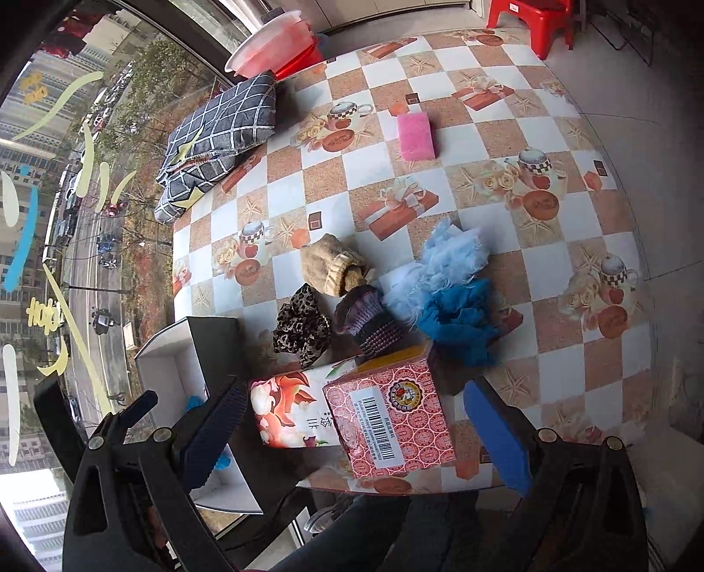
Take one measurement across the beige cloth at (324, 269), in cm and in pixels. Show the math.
Actual span ≈ 7.1 cm
Edge pixels: (304, 280), (356, 253)
Apparent span = √((356 − 304)² + (280 − 253)²) = 59 px
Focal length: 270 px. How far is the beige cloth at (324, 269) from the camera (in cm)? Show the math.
Depth = focal length × actual span / apparent span = 270 × 7.1 / 59 = 32.5 cm
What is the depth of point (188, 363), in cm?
43.0
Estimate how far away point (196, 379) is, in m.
0.421
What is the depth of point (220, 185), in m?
0.432
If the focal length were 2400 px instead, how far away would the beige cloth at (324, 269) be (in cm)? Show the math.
Depth = focal length × actual span / apparent span = 2400 × 7.1 / 59 = 288.8 cm
